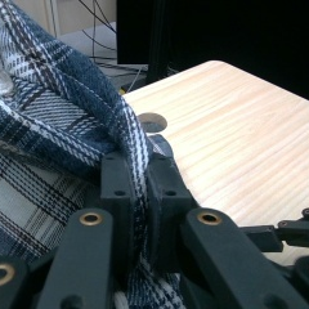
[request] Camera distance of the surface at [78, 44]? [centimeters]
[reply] Maybe 209.7 cm.
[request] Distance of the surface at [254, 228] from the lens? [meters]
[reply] Close to 0.259 m.
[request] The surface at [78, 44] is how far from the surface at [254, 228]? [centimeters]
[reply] That's roughly 216.0 cm.
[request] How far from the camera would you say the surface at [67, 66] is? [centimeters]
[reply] 10.4 cm, roughly.
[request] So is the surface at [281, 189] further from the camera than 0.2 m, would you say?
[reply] Yes.
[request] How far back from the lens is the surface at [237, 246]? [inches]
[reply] Looks like 2.5 in.
